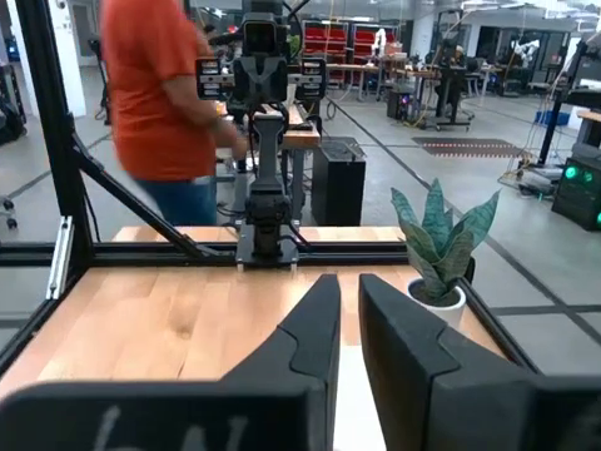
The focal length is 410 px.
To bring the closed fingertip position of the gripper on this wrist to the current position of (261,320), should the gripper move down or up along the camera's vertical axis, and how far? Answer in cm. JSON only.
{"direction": "down", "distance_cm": 13.7}

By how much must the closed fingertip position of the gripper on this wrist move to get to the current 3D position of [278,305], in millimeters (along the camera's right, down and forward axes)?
(-52, 120, 600)

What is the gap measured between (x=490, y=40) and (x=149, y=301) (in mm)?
6229

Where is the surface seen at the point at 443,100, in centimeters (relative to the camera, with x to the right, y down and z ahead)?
(206.2, -178.9, 573.4)

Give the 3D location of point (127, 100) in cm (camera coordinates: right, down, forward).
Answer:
(-52.2, -37.6, 123.6)

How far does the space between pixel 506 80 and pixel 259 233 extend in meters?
6.123

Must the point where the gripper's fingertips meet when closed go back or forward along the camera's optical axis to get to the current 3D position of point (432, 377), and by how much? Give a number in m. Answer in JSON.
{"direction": "back", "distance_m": 0.049}

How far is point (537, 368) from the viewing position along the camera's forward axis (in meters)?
0.559

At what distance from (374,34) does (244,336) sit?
551.5 centimetres

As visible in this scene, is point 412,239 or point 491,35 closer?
point 412,239

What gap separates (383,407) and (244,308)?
627 millimetres

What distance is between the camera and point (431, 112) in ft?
20.094

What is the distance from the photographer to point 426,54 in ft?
18.109

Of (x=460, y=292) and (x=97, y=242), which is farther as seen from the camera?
(x=97, y=242)

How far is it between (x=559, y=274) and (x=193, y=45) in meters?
2.501

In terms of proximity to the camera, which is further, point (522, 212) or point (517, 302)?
point (522, 212)

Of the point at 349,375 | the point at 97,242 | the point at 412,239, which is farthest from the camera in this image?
the point at 97,242

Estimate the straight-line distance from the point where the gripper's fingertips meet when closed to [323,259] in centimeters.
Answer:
73.1

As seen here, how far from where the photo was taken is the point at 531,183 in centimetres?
381.3

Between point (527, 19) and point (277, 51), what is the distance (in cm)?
620.2

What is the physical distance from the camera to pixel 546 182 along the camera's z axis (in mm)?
3792

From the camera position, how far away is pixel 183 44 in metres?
1.155

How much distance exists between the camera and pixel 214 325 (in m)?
0.655

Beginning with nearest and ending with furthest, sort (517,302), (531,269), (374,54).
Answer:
(517,302) < (531,269) < (374,54)

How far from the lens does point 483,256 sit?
2.693 meters

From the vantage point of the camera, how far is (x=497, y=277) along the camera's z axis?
8.067ft

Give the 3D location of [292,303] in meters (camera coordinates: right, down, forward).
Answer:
(-0.014, 0.137, 0.714)
